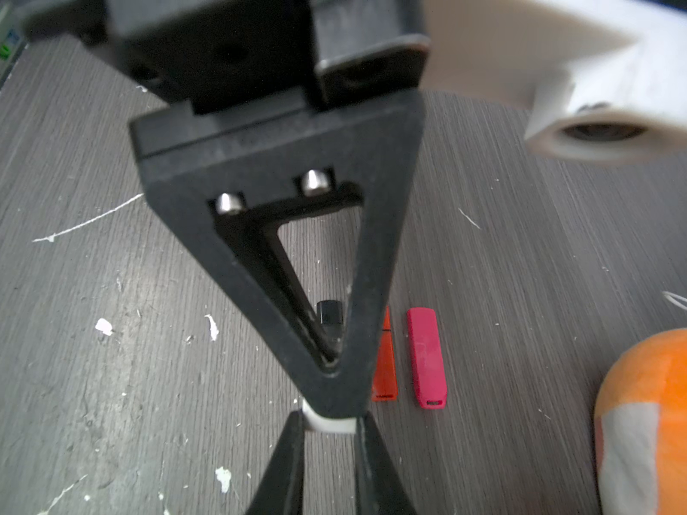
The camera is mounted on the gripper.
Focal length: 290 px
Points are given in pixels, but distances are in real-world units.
Pixel 326,413 and pixel 137,151 are 3.1 inches apart.
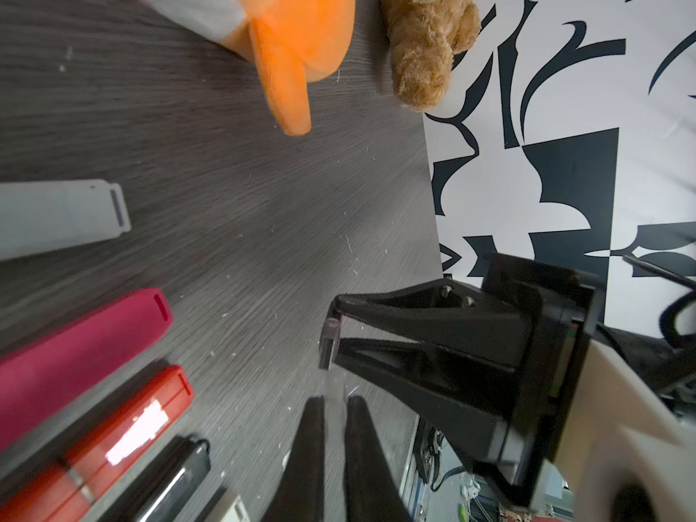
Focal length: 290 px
Pixel 208,406 and pixel 493,300 are 5.4 inches apart.
